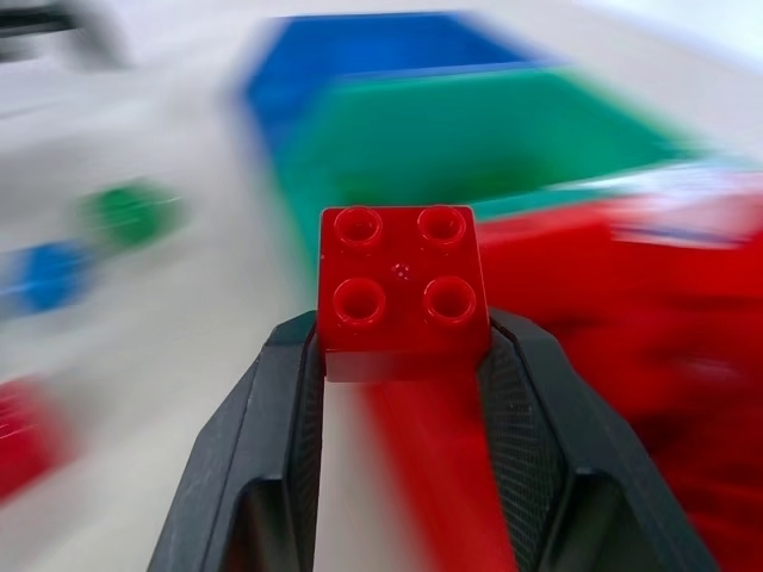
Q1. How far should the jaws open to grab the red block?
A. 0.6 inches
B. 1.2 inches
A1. B.

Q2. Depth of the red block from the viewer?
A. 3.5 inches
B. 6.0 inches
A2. A.

